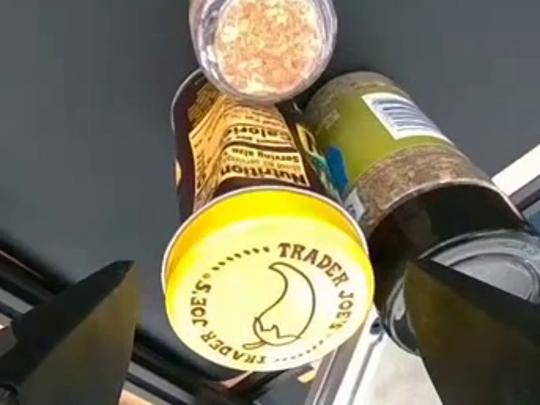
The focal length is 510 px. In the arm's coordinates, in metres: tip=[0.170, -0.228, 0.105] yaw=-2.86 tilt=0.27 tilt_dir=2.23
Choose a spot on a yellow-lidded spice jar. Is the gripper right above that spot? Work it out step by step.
Yellow-lidded spice jar: at (271, 293)
Where the gripper would land: (264, 281)
Offset right in the picture ~ 0.001 m
Offset up in the picture ~ -0.003 m
Picture right, in the arm's axes = (cos(yaw), sin(yaw)) = (cos(-2.86), sin(-2.86)) = (-0.961, -0.278)
Picture up, in the arm's axes = (-sin(yaw), cos(yaw)) = (0.278, -0.961)
Move = offset right * picture right + offset up * picture up = 0.001 * (-0.961, -0.278) + (-0.003) * (0.278, -0.961) = (-0.002, 0.003) m
Goal = tip + move = (0.170, -0.228) + (-0.002, 0.003) = (0.168, -0.225) m
Length of the move = sqrt((-0.002)**2 + 0.003**2) = 0.004 m
Lined up (within 0.02 m)? 0.004 < 0.02, so yes
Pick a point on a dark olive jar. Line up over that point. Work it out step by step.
Dark olive jar: at (421, 183)
Where the gripper would land: (264, 281)
Offset right in the picture ~ 0.046 m
Offset up in the picture ~ 0.005 m
Picture right, in the arm's axes = (cos(yaw), sin(yaw)) = (cos(-2.86), sin(-2.86)) = (-0.961, -0.278)
Picture up, in the arm's axes = (-sin(yaw), cos(yaw)) = (0.278, -0.961)
Move = offset right * picture right + offset up * picture up = 0.046 * (-0.961, -0.278) + 0.005 * (0.278, -0.961) = (-0.043, -0.018) m
Goal = tip + move = (0.170, -0.228) + (-0.043, -0.018) = (0.127, -0.246) m
Length of the move = sqrt((-0.043)**2 + (-0.018)**2) = 0.047 m
Lined up before moving (within 0.02 m)? 0.047 >= 0.02, so no
